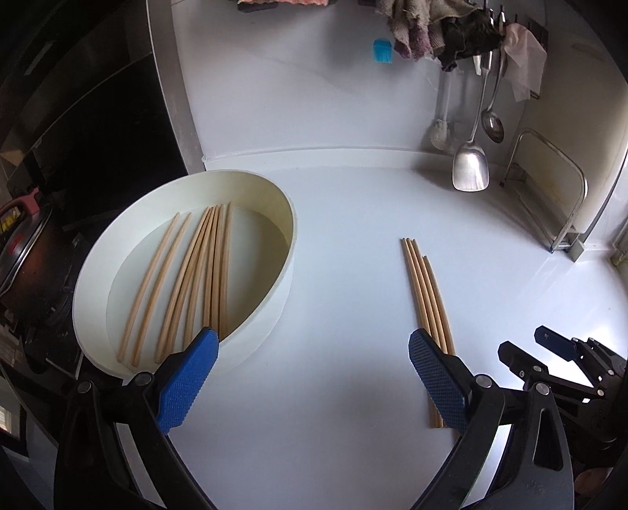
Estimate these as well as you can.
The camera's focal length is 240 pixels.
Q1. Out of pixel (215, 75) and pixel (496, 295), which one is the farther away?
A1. pixel (215, 75)

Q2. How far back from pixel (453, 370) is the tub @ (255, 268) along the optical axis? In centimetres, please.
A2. 18.9

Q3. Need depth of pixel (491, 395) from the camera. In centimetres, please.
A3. 5.5

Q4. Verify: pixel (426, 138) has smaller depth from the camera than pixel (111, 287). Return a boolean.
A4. False

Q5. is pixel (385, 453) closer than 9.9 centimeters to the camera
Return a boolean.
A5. False

